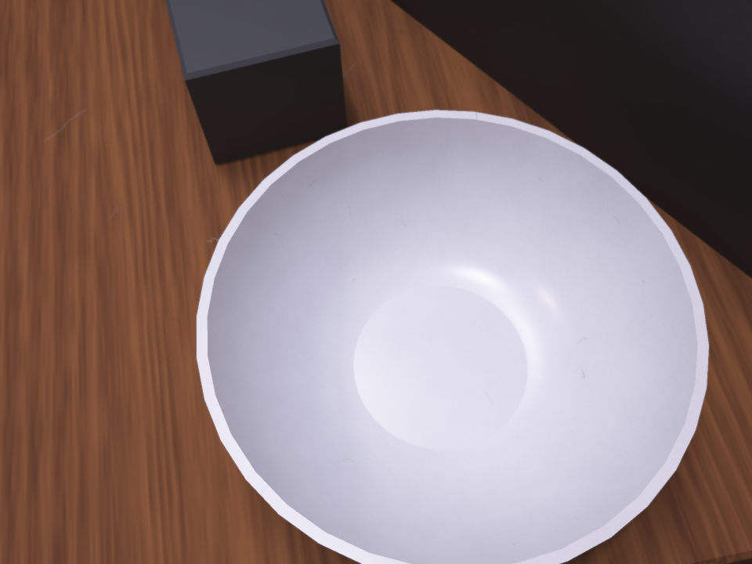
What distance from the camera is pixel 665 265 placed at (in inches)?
8.61

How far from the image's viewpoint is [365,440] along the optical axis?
0.771ft

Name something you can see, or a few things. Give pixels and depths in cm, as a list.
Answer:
- bowl (452, 343): 25.0 cm

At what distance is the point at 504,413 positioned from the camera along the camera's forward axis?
23.9 centimetres

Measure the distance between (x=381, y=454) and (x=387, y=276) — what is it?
6.3 cm

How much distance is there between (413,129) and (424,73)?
0.252ft

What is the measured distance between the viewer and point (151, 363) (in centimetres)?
25.3

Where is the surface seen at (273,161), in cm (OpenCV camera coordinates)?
(-4.0, -4.7, 29.0)

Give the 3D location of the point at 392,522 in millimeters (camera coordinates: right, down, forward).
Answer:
(5, 67, 207)

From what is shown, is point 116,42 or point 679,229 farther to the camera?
point 116,42

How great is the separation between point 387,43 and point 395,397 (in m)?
0.158

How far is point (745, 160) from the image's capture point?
0.232m

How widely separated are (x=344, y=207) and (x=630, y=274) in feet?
0.311

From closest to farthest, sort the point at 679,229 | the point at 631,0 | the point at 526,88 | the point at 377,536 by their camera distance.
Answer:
1. the point at 377,536
2. the point at 631,0
3. the point at 679,229
4. the point at 526,88

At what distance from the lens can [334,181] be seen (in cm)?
24.4

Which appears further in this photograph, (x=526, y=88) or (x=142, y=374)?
(x=526, y=88)

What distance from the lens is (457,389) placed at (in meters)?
0.243

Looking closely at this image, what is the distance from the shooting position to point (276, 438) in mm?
215
